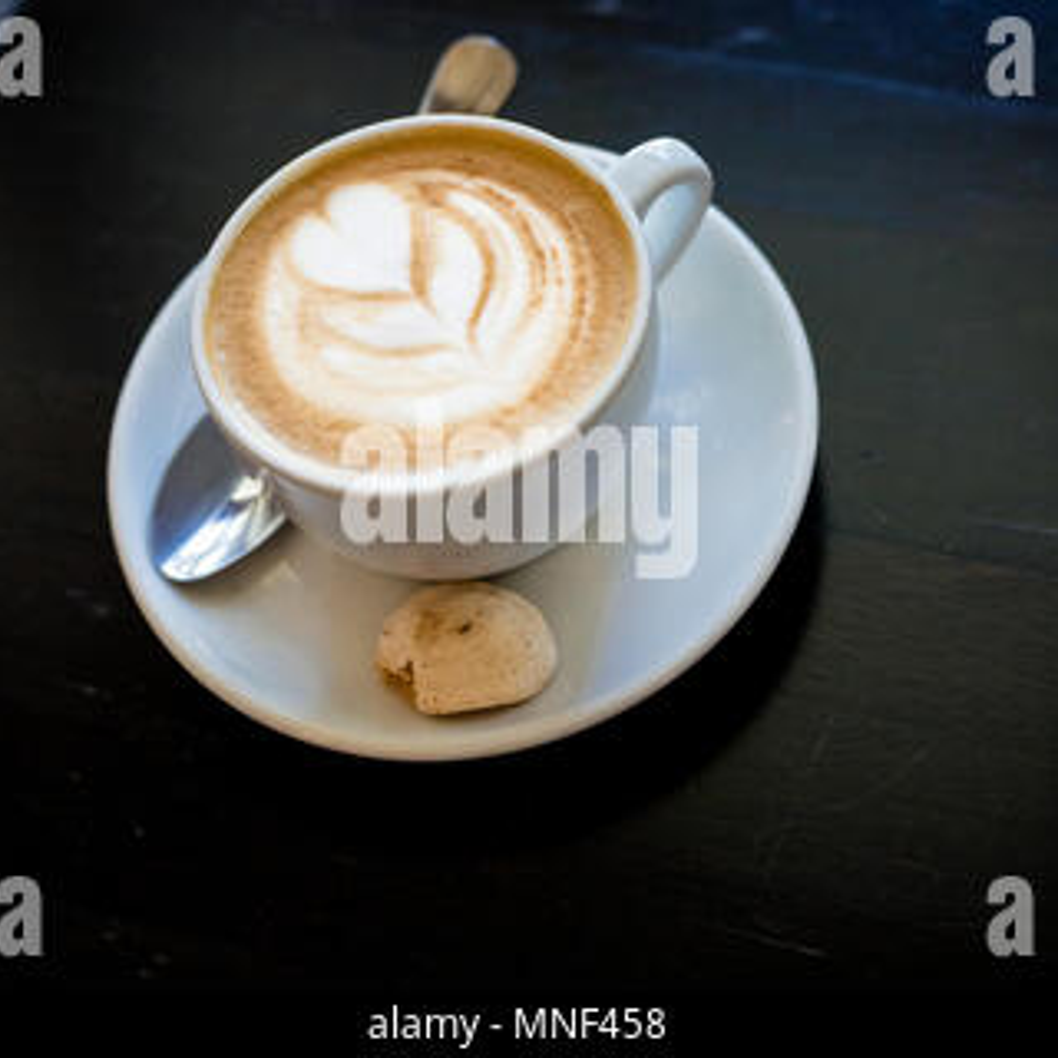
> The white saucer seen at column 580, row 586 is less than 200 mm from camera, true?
no
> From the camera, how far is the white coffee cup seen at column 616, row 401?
~17 in
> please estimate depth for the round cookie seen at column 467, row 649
~17 in
